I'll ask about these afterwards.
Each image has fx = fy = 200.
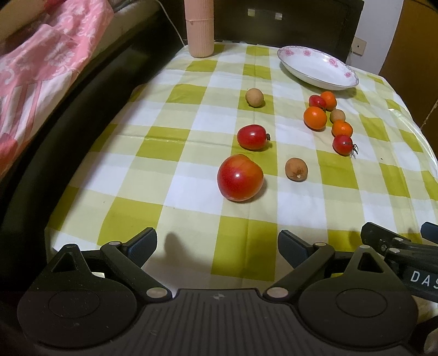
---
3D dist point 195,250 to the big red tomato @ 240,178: 7.5 cm.
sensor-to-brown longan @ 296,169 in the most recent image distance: 20.8 cm.
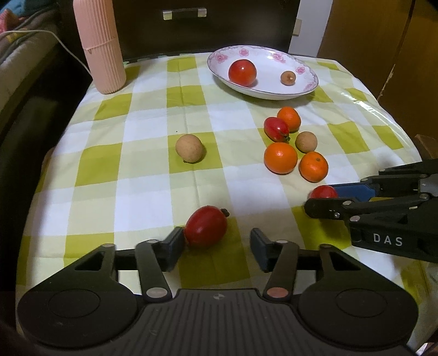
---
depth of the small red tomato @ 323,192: 17.1 cm.
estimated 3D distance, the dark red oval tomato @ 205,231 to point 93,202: 12.3 cm.
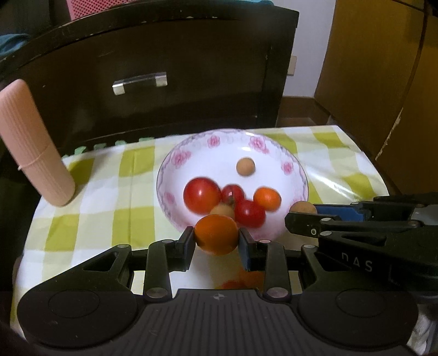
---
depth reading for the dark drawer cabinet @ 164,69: 29.2 cm.
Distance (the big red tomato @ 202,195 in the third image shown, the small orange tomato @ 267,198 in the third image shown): 7.2 cm.
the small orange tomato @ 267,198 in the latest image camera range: 22.5 cm.
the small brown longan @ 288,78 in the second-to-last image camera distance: 28.9 cm.
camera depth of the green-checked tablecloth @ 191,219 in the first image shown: 19.1 cm.
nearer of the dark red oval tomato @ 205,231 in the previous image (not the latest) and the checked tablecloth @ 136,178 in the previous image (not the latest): The dark red oval tomato.
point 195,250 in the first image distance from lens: 17.5 cm.
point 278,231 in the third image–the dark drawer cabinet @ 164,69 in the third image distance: 29.8 cm.
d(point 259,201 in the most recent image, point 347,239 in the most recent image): 14.3 cm.
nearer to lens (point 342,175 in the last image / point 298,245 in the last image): Point 298,245 in the last image.
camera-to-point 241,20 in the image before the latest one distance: 35.8 cm.
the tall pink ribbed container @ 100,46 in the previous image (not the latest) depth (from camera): 21.1 cm.
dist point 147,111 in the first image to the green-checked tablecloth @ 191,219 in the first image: 19.0 cm.
